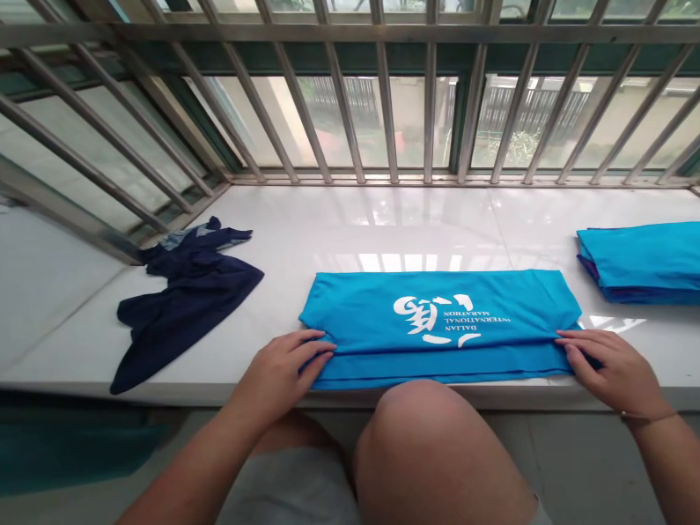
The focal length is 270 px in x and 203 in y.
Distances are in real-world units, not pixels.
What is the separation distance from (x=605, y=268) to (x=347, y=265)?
1083 millimetres

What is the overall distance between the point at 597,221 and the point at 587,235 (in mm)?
339

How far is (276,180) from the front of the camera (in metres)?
0.902

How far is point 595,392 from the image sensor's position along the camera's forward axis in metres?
0.304

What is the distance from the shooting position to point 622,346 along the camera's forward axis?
12.00 inches

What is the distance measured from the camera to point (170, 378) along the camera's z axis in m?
0.516

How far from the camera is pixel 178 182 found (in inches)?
33.11

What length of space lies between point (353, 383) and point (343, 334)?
0.311ft

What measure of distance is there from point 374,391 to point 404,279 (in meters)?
0.243

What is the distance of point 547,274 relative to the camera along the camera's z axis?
1.523 ft

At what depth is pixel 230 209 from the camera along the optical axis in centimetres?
100.1

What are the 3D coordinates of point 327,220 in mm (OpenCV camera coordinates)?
(-66, -200, 1028)

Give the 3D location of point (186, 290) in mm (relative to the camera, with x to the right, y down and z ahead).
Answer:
(-284, 64, 606)

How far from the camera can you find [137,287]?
26.90 inches

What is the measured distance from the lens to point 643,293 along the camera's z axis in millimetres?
362

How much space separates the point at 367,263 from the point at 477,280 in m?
0.840

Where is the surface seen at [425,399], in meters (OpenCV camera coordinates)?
(0.091, 0.213, 0.321)

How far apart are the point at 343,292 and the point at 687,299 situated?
0.620 meters
